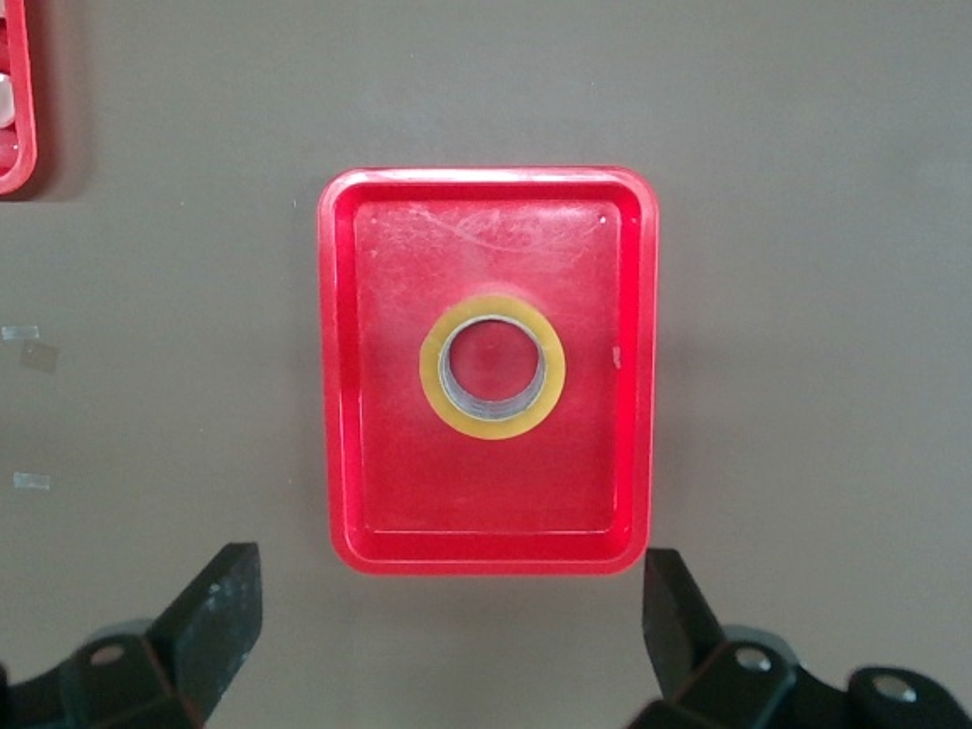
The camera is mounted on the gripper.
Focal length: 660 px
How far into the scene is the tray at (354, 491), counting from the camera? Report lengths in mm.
~554 mm

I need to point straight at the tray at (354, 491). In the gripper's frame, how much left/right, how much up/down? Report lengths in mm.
left 111 mm and down 125 mm

